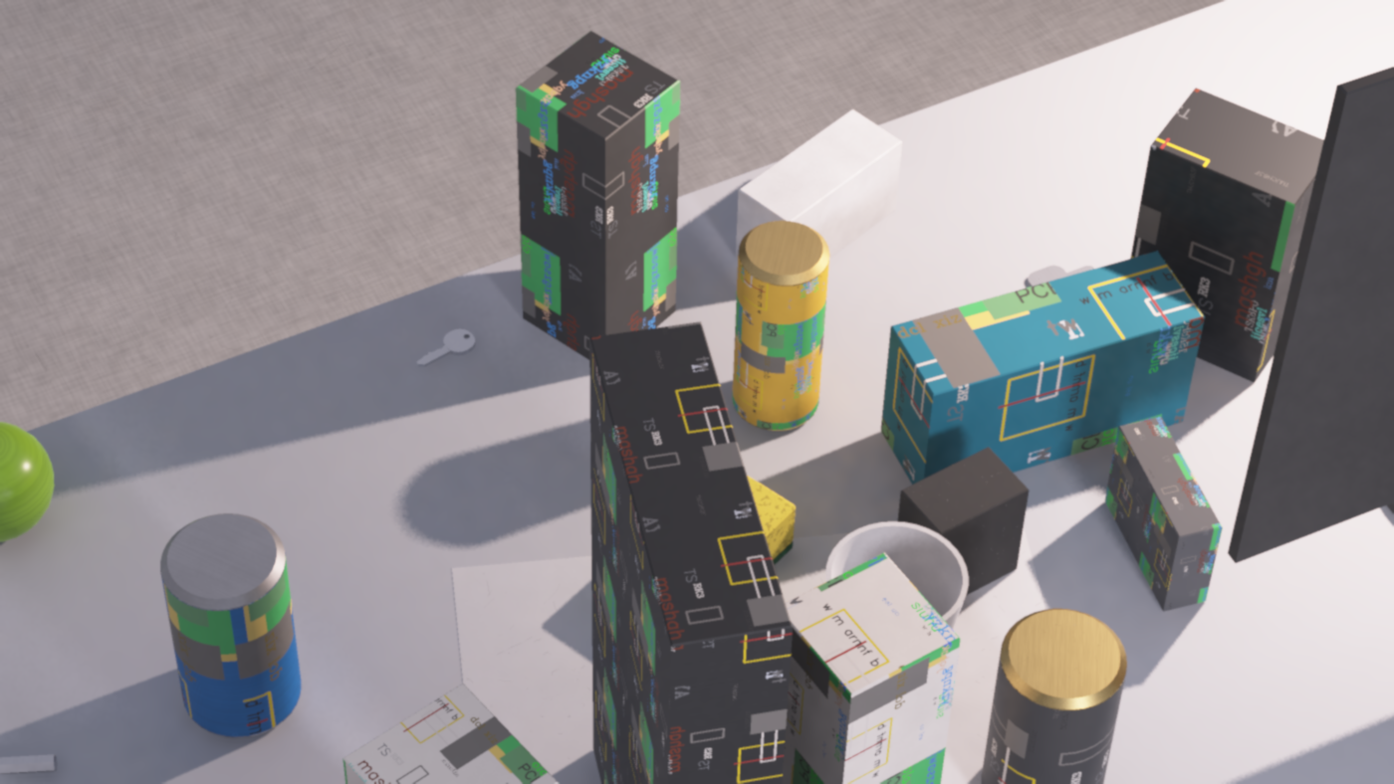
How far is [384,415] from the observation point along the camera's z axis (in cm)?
185.6

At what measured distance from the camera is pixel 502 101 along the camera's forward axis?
3009mm

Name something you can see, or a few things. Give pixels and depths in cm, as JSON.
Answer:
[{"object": "can", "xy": [232, 624], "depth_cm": 161.4}]

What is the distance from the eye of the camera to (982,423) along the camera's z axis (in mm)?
1787

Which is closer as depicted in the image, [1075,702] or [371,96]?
[1075,702]

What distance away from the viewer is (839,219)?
76.20 inches

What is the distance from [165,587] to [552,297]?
360 mm

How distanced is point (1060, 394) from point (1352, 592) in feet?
0.67

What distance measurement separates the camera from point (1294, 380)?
5.097 ft

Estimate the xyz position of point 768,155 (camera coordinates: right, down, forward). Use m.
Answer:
(0.069, -0.229, 2.965)

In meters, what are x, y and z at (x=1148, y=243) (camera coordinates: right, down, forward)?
(0.275, -0.091, 1.860)

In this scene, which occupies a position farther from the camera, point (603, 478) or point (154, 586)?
point (154, 586)

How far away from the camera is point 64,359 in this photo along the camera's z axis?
108.89 inches

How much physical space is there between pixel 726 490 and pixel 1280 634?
1.648 feet

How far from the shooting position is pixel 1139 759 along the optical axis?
5.562ft

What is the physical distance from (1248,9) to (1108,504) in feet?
1.56

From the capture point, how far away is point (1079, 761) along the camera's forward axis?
63.31 inches
